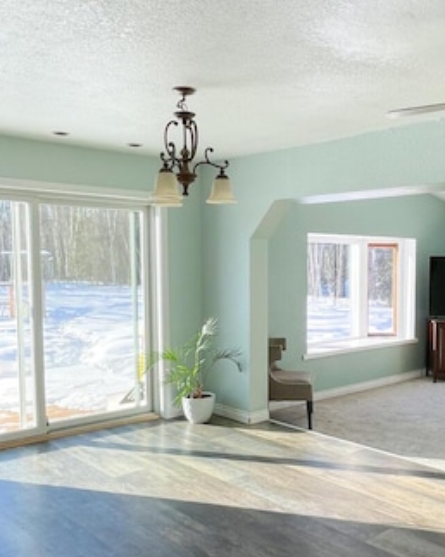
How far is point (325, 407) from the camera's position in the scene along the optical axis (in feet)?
22.5

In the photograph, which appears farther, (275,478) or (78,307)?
(78,307)

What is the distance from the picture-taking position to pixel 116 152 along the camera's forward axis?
585 cm

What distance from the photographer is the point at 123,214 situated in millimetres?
6082

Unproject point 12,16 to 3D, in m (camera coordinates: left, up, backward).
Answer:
(0.80, 1.01, -2.78)

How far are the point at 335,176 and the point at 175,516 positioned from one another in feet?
9.27

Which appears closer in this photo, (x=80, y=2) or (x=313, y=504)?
(x=80, y=2)

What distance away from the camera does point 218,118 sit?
4.44m

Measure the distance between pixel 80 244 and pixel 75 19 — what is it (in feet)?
10.5

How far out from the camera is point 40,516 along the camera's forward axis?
12.3 feet

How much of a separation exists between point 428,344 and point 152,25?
697 centimetres

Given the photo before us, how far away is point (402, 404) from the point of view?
6904 millimetres

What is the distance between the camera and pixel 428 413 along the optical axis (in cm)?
644

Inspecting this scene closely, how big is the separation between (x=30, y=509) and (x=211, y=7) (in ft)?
9.79

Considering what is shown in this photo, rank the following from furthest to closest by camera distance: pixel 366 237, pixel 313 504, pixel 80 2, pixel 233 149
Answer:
1. pixel 366 237
2. pixel 233 149
3. pixel 313 504
4. pixel 80 2

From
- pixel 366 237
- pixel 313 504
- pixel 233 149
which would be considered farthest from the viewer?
pixel 366 237

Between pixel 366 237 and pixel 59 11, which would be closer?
pixel 59 11

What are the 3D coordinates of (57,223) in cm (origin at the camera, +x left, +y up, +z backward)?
(136, 43, -567)

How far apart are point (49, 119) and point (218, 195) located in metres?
1.43

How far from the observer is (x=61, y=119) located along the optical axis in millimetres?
4658

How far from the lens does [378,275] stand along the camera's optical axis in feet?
27.9

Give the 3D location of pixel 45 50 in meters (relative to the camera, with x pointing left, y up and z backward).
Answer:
(0.78, 1.02, -3.18)

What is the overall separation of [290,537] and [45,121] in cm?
326
